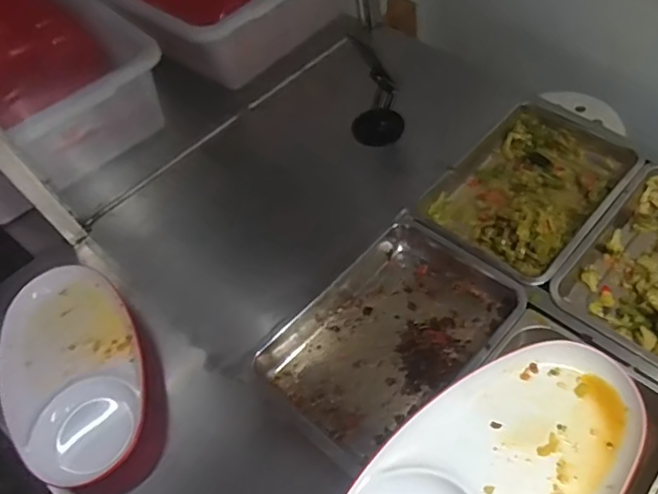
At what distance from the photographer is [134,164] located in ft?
3.497

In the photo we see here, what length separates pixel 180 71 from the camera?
1.040m

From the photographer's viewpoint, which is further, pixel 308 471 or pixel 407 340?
pixel 407 340

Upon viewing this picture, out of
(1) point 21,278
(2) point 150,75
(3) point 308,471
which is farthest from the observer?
(2) point 150,75

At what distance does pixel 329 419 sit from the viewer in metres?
0.756

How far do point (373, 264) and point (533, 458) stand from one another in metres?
0.440

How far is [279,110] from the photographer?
115.7 centimetres

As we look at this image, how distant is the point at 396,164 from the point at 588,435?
2.481 feet

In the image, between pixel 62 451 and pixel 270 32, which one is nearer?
pixel 62 451

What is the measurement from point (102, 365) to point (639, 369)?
73.4cm

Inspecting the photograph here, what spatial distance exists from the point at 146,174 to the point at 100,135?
0.091 m

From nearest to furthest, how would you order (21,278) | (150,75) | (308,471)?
1. (308,471)
2. (21,278)
3. (150,75)

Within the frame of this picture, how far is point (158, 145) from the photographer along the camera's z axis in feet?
3.528

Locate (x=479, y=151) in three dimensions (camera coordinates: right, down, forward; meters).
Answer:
(0.272, -0.170, 0.972)

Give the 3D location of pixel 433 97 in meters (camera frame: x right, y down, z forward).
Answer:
(0.215, -0.299, 1.120)

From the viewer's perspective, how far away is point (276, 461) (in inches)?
28.18

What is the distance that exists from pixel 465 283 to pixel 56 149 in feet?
2.276

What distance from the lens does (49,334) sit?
86.6 centimetres

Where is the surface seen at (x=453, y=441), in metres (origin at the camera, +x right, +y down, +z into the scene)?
(0.116, 0.181, 0.489)

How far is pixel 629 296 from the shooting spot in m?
0.760

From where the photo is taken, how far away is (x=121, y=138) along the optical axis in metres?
1.061

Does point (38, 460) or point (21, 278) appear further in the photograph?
point (21, 278)

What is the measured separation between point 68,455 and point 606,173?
899mm
